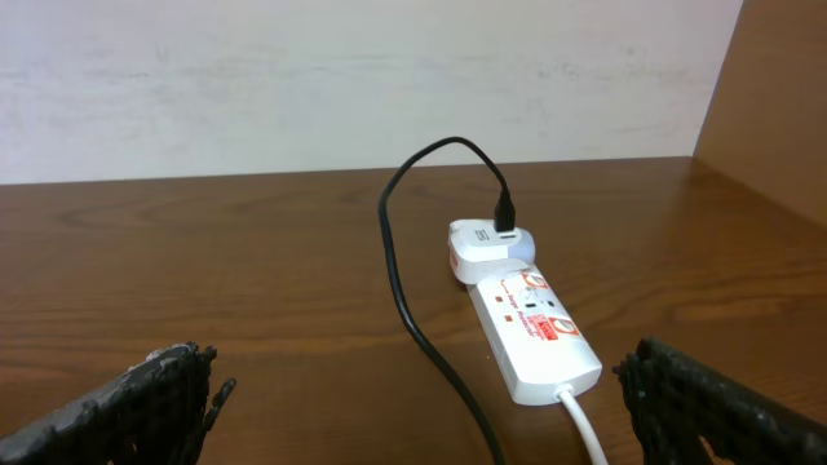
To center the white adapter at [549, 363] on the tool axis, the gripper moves 0.09 metres to the right and 0.12 metres down.
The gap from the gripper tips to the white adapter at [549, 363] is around 0.21 metres.
